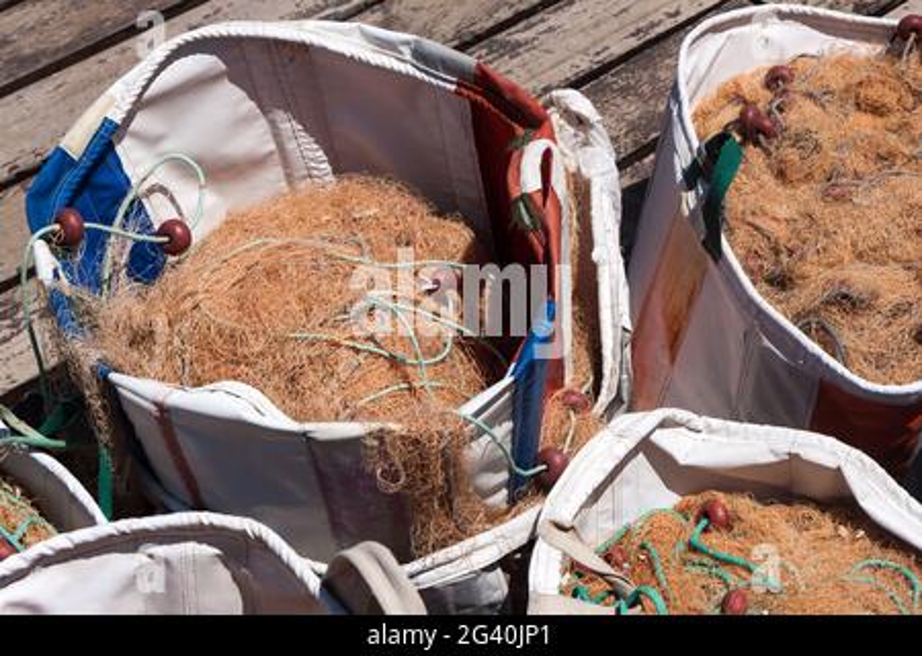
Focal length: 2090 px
Depth check: is the bag handle strap at (371,583) in front of the white bulk bag at (322,136) from the camera's point of view? Answer yes or no.
Yes.

Depth check: is the surface at (101,54) in front of the surface at (746,302) from the camera's point of view? Answer yes or no.
No.

Let me know the depth of the surface at (357,101). No need to be exact.
I'd estimate 2.4 metres.

how far away is the tangled fishing net at (328,333) from the camera in this shot
No need to be exact.
2.3 metres from the camera.

The surface at (355,212) — depth? No need to be exact.
The camera is 2.5 metres from the surface at (355,212).

